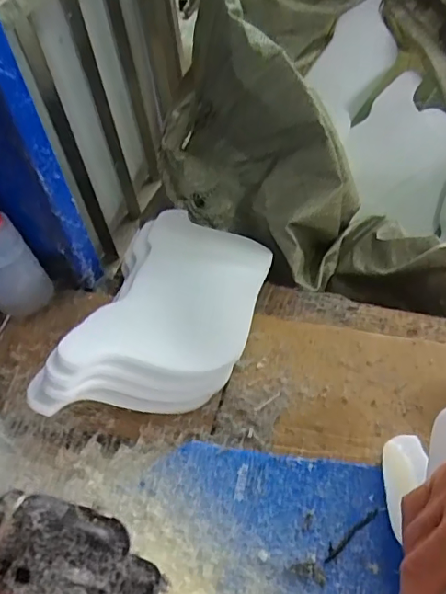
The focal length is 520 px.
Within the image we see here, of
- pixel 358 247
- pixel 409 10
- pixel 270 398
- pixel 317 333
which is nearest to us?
pixel 270 398

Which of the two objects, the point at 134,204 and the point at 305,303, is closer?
the point at 305,303

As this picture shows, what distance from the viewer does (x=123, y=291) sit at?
0.49 meters

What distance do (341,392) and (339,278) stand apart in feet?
0.55

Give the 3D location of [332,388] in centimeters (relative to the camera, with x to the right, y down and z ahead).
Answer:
(9.3, 7.7, 43.4)

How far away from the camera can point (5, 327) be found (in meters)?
0.51

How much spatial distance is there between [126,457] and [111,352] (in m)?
0.08

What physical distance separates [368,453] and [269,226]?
9.69 inches

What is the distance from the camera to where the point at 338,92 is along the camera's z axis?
33.77 inches

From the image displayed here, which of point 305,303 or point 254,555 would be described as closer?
point 254,555

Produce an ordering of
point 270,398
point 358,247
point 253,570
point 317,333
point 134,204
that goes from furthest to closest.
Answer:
point 134,204 > point 358,247 > point 317,333 > point 270,398 > point 253,570

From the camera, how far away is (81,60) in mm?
717

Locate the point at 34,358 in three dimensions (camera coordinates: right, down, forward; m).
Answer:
(-0.169, 0.056, 0.487)

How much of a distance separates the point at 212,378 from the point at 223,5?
373 mm

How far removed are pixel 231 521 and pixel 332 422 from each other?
111mm

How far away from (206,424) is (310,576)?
14.0 centimetres

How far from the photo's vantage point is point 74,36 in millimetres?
690

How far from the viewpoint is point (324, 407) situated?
0.42m

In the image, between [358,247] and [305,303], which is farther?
[358,247]

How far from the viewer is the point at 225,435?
0.42m

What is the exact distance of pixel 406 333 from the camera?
1.558 feet

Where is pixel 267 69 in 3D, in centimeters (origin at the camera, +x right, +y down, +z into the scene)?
(4.5, -22.6, 52.8)

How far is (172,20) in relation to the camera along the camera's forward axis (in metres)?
0.92
